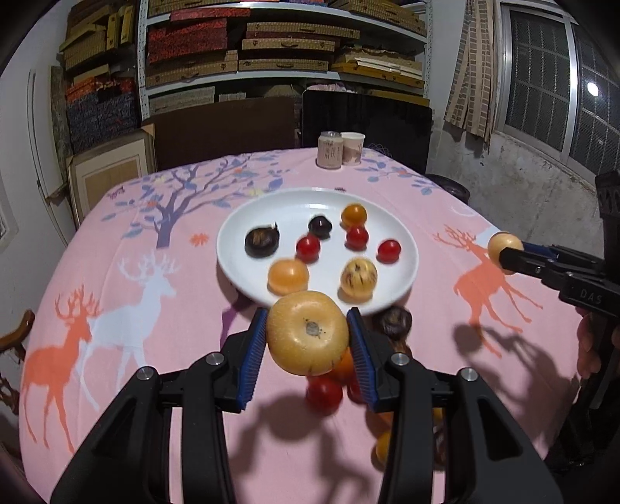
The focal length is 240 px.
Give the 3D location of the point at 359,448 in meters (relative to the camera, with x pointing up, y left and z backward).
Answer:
(-0.153, -0.042, -0.140)

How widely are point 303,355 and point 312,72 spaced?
1530mm

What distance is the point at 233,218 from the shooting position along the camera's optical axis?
32.0cm

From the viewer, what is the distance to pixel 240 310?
0.24m

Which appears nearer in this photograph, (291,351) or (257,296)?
(291,351)

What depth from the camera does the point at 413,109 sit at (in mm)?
1324

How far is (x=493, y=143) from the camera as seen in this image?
1046 mm

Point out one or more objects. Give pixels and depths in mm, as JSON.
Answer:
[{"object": "paper cup", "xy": [353, 148], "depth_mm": 578}, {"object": "round yellow fruit", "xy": [307, 333], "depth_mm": 103}, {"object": "white oval plate", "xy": [236, 240], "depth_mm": 305}, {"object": "dark fruit", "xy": [391, 322], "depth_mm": 217}, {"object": "can", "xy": [329, 149], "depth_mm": 552}]

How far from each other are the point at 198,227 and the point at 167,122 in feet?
3.71

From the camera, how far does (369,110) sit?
1.26 metres

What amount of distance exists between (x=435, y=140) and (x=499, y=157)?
584 mm

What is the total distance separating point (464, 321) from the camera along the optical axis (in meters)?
0.23

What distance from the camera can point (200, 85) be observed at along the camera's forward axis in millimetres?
1006

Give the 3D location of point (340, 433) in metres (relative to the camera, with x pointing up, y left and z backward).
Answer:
(-0.143, -0.028, -0.151)

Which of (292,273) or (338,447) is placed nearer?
(338,447)

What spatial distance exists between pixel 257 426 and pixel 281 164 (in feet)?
1.88

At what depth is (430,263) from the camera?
314 millimetres

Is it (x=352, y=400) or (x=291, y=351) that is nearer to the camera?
(x=291, y=351)
